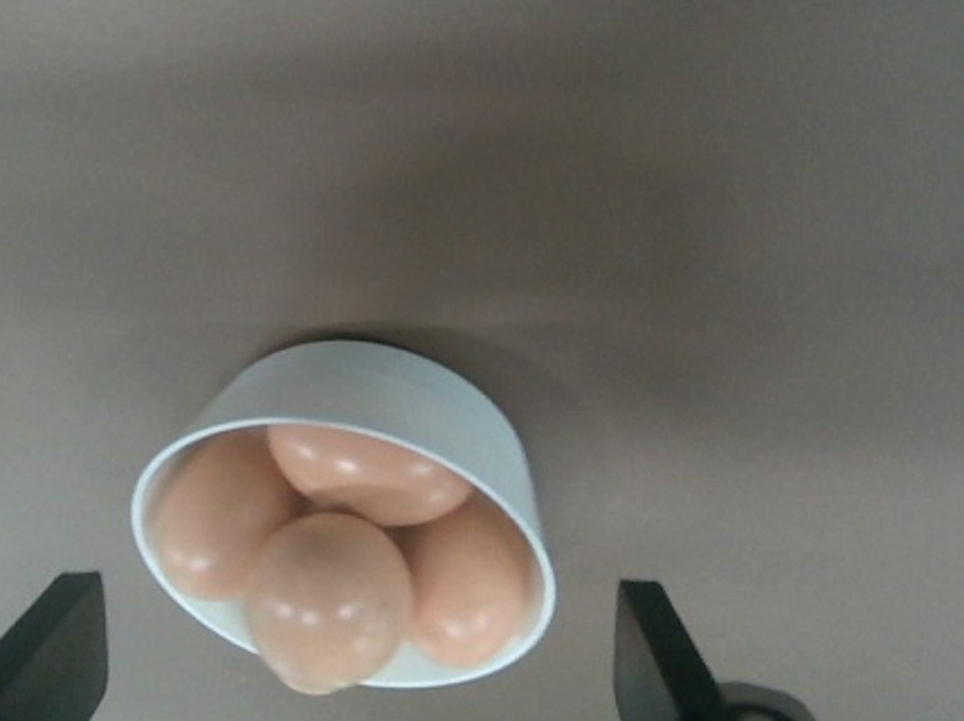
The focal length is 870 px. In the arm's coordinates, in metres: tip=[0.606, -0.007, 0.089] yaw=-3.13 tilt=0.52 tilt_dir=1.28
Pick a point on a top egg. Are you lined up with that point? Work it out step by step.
Top egg: at (326, 598)
Spot straight below the gripper: (438, 307)
Gap right in the image ≈ -0.017 m
Gap up in the image ≈ -0.038 m
Image right, in the arm's axes = (cos(yaw), sin(yaw)) = (cos(-3.13), sin(-3.13)) = (-1.000, -0.012)
Image up, in the arm's axes = (-sin(yaw), cos(yaw)) = (0.012, -1.000)
Move = gap right * image right + gap up * image up = -0.017 * (-1.000, -0.012) + (-0.038) * (0.012, -1.000) = (0.017, 0.038) m
Target = tip + move = (0.606, -0.007) + (0.017, 0.038) = (0.623, 0.031) m
Length of the move = sqrt(0.017^2 + 0.038^2) = 0.042 m
Lined up (within 0.02 m)? 0.042 >= 0.02, so no
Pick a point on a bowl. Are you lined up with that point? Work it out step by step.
Bowl: at (378, 389)
Spot straight below the gripper: (438, 307)
Gap right in the image ≈ -0.012 m
Gap up in the image ≈ -0.007 m
Image right, in the arm's axes = (cos(yaw), sin(yaw)) = (cos(-3.13), sin(-3.13)) = (-1.000, -0.012)
Image up, in the arm's axes = (-sin(yaw), cos(yaw)) = (0.012, -1.000)
Move = gap right * image right + gap up * image up = -0.012 * (-1.000, -0.012) + (-0.007) * (0.012, -1.000) = (0.012, 0.007) m
Target = tip + move = (0.606, -0.007) + (0.012, 0.007) = (0.618, 0.000) m
Length of the move = sqrt(0.012^2 + 0.007^2) = 0.014 m
Lined up (within 0.02 m)? 0.014 < 0.02, so yes
